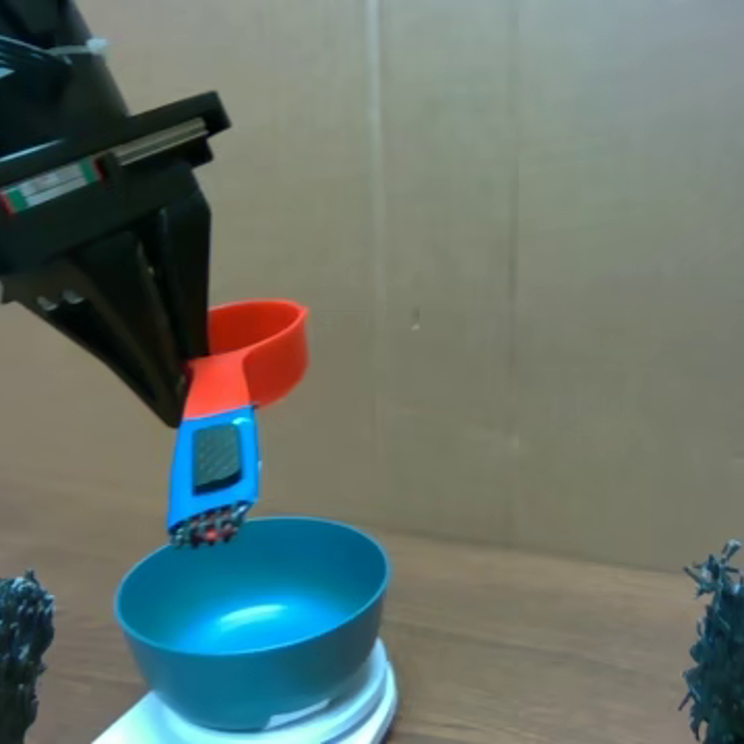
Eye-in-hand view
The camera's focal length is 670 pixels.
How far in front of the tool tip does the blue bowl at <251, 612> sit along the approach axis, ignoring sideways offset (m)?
about 0.290 m
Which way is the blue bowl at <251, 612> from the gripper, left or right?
left
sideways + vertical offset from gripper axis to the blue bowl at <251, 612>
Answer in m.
left 0.094 m, down 0.286 m
